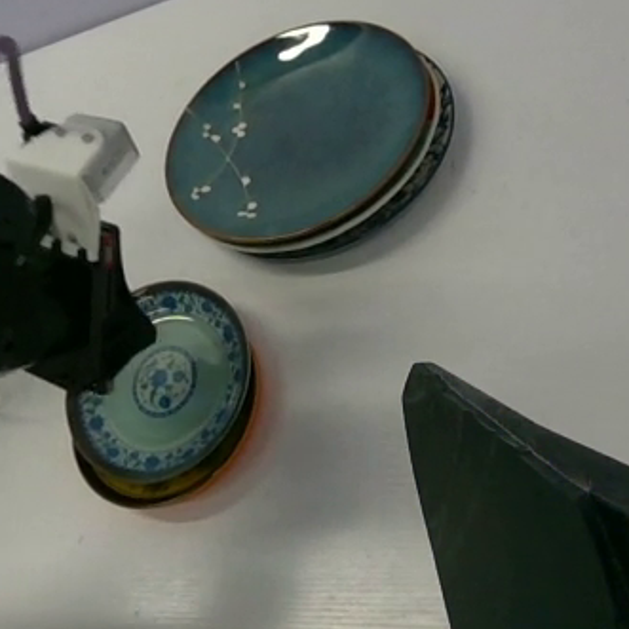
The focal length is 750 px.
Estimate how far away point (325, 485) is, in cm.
46.6
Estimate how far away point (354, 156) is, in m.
0.553
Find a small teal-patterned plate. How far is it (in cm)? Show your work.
Position in the image: (171, 403)
Opposite edges: (110, 473), (221, 301)
Span in the image = sqrt((221 - 110)**2 + (473 - 301)**2) = 205 px
Real span ~ 14.4 cm
Distance from the camera = focal length * real span / span in the image = 750 * 14.4 / 205 = 52.7 cm
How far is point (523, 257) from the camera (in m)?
0.482
